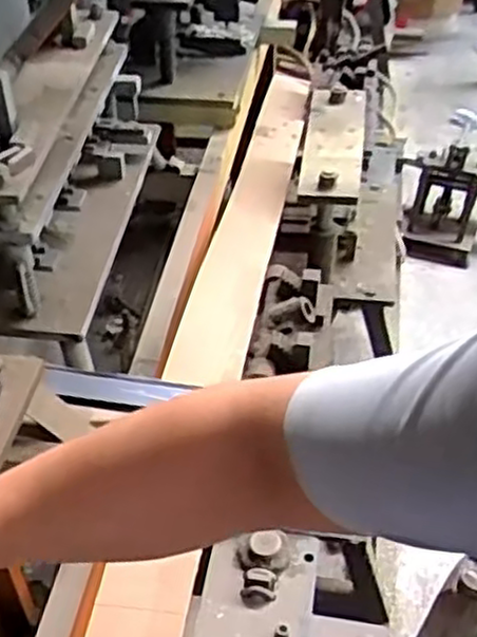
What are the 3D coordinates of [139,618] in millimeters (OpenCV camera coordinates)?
(-92, 282, 697)

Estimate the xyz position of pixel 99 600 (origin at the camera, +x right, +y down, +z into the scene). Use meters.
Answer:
(-0.132, 0.270, 0.707)

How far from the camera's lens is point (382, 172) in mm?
2141

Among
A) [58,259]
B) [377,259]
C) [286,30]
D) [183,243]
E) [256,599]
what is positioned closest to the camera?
[256,599]

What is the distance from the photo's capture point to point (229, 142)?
1.489m

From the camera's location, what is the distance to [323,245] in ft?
5.169

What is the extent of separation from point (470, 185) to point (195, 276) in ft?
5.621

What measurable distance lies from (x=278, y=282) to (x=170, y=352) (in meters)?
0.226

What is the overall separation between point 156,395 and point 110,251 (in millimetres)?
291

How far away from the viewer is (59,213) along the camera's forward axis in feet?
3.645

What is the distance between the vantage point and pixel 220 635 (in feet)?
2.583

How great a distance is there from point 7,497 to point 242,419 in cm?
15.7

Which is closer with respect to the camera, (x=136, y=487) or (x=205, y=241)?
(x=136, y=487)

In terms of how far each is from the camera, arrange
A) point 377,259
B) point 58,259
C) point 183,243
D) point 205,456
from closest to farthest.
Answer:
point 205,456 → point 58,259 → point 183,243 → point 377,259

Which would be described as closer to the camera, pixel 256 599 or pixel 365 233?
pixel 256 599

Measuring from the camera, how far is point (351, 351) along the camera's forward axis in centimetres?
242.2

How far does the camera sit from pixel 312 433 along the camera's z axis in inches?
15.40

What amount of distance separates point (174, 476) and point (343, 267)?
1.160 m

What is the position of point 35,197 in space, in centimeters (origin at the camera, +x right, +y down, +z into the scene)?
(-24.8, -14.6, 95.4)

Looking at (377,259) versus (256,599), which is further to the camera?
(377,259)

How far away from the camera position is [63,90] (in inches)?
41.81

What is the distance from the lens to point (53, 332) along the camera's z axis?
3.198ft

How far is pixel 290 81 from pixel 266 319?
1234mm
